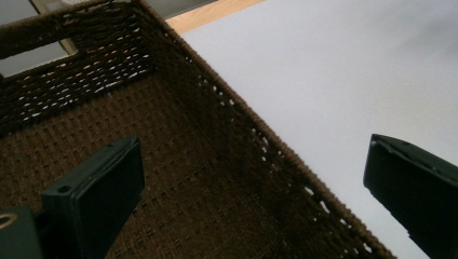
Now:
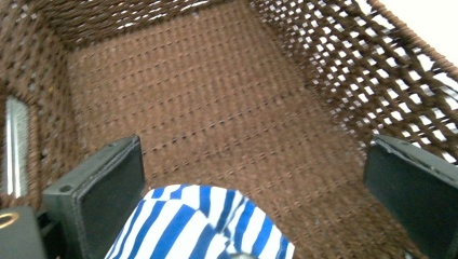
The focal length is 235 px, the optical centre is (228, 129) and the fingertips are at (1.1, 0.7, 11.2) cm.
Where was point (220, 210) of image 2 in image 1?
out of view
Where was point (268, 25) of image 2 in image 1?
[180, 98]
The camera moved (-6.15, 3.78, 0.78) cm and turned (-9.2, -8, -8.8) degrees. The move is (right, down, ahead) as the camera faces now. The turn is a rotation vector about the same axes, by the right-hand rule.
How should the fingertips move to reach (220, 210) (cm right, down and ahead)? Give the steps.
In image 1: out of view, so can't triangulate
Estimated depth ≈ 15.0 cm
Right of the camera = (x − centre x) × depth / focal length = (220 − 228) × 15.0 / 235 = -0.5 cm
Down from the camera = (y − centre y) × depth / focal length = (210 − 129) × 15.0 / 235 = 5.2 cm
Offset = (right, down, depth) − fingertips = (-0.5, 5.2, 15.0) − (1.1, 0.7, 11.2) = (-1.6, 4.5, 3.8) cm
Would closing now pinch that exact spot? no
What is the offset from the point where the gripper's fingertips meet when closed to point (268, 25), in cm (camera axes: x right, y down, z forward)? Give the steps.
In image 1: (180, 98)
Lens distortion: small
With the camera's turn undone = (180, 98) rotated by (9.2, 8, 8.8) degrees = (221, 55)
Parallax in x = 221 − 268 = -47 px
Pixels from centre = 221 − 228 = -7 px
Depth = (focal length × move right − pixels from centre × move ahead) / parallax = (235 × (-6.15) − (-7) × 0.78) / (-47) = (-1445.25 − (-5.46)) / (-47) = -1439.79 / (-47) = 30.6 cm
Right of the camera = (x − centre x) × depth / focal length = (268 − 228) × 30.6 / 235 = 5.2 cm
Down from the camera = (y − centre y) × depth / focal length = (25 − 129) × 30.6 / 235 = -13.5 cm
Offset = (right, down, depth) − fingertips = (5.2, -13.5, 30.6) − (1.1, 0.7, 11.2) = (4.1, -14.2, 19.4) cm
Would closing now pinch that exact spot? no
